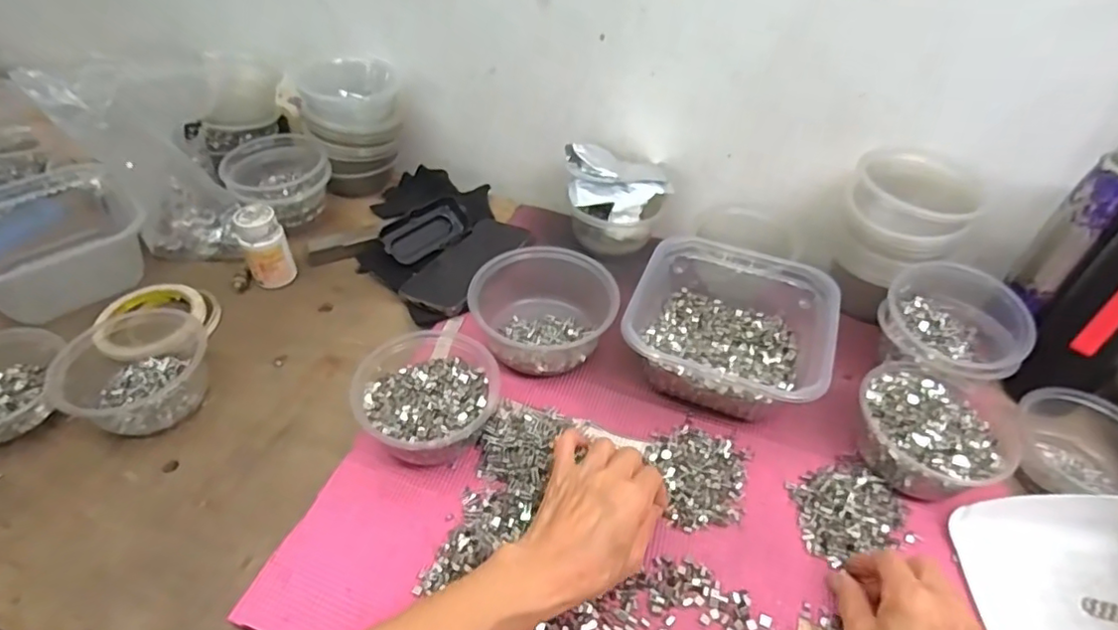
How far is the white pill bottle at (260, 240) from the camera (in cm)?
63.6
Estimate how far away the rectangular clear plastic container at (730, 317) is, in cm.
56.8
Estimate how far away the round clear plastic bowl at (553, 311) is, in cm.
57.2
